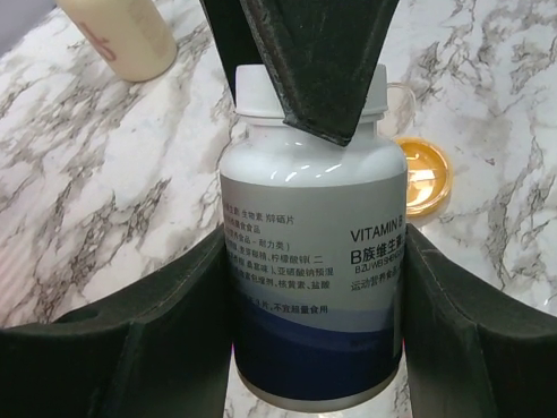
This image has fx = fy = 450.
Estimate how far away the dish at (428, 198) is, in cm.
40.1
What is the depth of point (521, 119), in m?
0.41
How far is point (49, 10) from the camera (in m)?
0.59
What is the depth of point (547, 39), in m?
0.45
